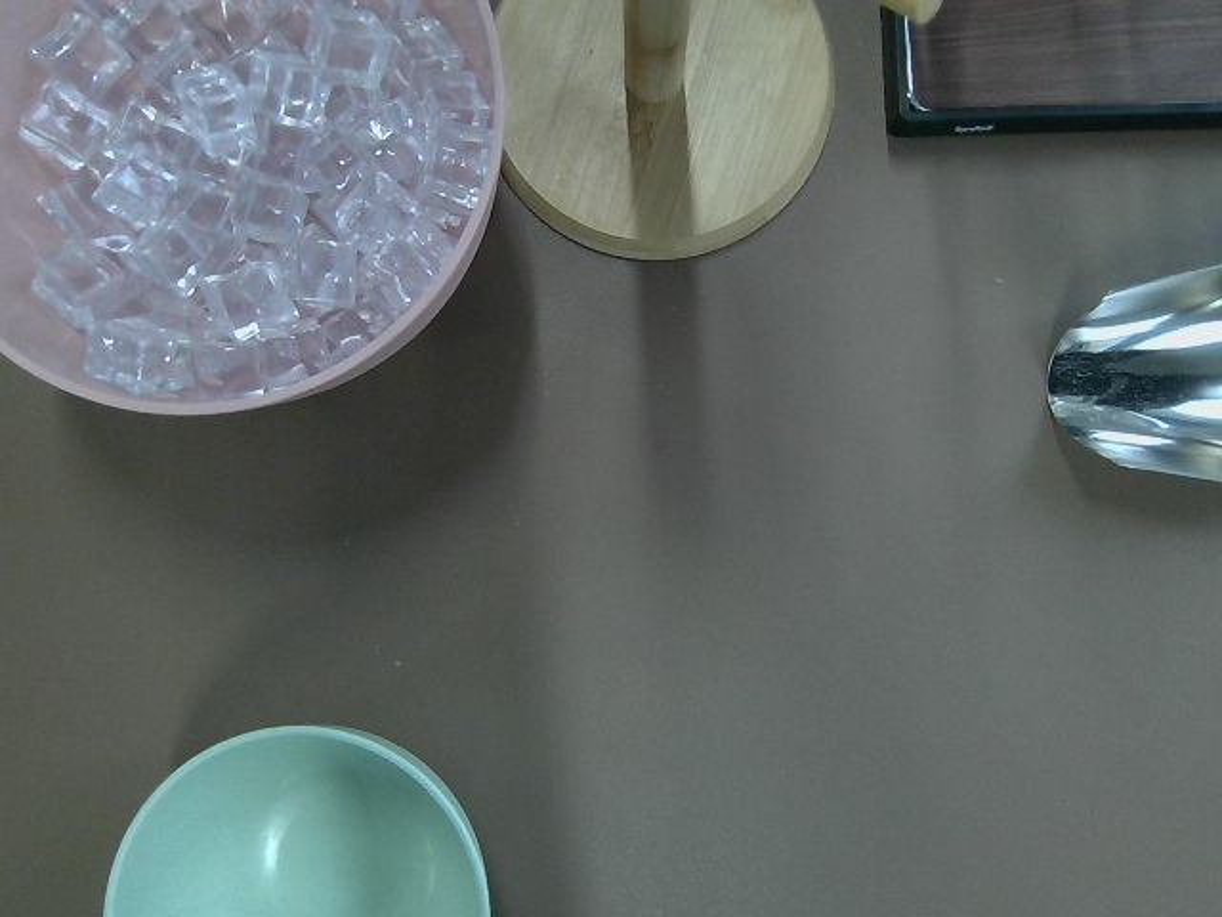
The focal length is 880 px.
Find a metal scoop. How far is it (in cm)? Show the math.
Pixel: (1138, 369)
Edge pixels: (1134, 285), (1134, 469)
Apparent size = 469 - 285 = 184 px
True size ≈ 7.3 cm
Distance from the camera = focal length · true size / apparent size = 880 · 7.3 / 184 = 34.9 cm
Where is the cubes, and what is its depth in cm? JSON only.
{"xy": [231, 174], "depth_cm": 33.1}
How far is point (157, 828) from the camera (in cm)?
32.1
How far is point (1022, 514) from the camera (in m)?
0.367
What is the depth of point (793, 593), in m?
0.366
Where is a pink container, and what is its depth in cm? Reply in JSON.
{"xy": [251, 396], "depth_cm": 28.0}
